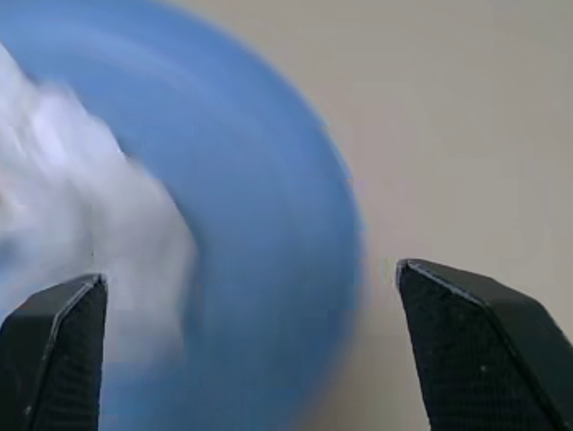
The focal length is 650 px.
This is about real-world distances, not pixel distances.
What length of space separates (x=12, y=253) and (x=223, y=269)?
6.5 centimetres

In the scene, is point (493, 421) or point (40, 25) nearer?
point (493, 421)

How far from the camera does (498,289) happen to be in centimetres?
8.6

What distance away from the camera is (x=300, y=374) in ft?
0.563

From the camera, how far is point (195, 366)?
17.6 centimetres

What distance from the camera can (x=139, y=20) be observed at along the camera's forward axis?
24.3cm

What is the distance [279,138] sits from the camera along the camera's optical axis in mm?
237

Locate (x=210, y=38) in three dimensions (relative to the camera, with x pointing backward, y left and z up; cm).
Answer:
(-24.3, 2.9, 6.6)

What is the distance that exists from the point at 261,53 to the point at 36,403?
0.835ft

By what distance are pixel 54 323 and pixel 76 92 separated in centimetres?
17.5

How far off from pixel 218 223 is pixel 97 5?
9.6 centimetres

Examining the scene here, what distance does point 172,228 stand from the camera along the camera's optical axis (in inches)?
7.85

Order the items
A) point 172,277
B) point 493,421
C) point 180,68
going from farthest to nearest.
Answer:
point 180,68 > point 172,277 > point 493,421

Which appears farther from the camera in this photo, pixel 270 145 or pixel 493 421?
pixel 270 145

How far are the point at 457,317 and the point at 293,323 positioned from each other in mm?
108

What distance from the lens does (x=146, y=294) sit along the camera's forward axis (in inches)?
7.25

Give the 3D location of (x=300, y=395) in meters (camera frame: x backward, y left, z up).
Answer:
(-0.165, -0.003, -0.046)

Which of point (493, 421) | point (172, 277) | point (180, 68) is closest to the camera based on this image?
point (493, 421)

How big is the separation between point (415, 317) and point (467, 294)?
0.017 m

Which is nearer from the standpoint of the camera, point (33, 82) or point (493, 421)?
point (493, 421)

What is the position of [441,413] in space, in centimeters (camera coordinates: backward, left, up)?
(-8.9, -2.1, -2.7)

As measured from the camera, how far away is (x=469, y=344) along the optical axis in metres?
0.082

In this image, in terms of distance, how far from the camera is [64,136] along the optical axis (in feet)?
0.662
